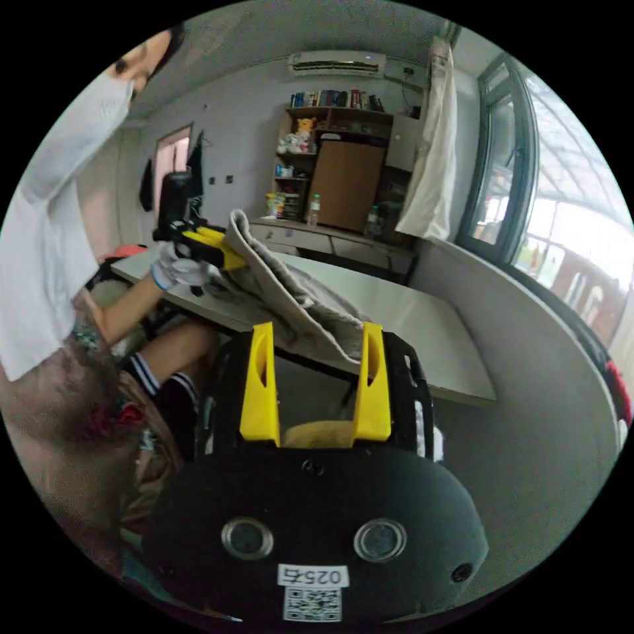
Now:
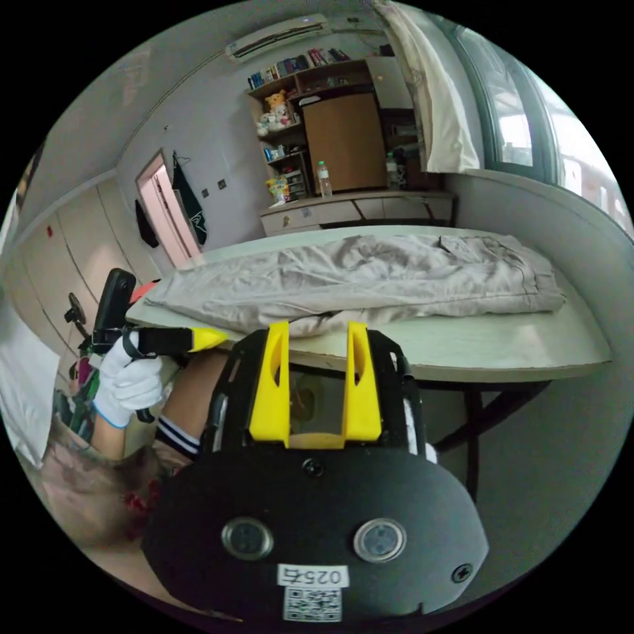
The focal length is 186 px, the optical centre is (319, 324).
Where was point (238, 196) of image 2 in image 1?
[238, 196]
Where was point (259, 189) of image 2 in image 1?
[258, 198]
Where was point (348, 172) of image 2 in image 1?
[336, 210]
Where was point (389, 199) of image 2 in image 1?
[360, 245]
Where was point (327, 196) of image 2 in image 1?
[311, 225]
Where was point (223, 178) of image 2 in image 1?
[232, 175]
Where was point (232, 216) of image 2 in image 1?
[227, 211]
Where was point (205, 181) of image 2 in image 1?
[216, 170]
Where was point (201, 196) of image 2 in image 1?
[207, 182]
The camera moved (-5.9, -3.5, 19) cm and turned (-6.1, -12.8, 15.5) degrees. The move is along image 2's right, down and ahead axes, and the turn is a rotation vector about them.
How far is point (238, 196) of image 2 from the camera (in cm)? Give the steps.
Same point in image 1: (238, 196)
Lens distortion: too large to triangulate
Depth by eye ~ 182.3 cm
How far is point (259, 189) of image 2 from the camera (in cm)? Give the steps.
Same point in image 1: (258, 198)
Lens distortion: too large to triangulate
Depth by eye ~ 172.9 cm
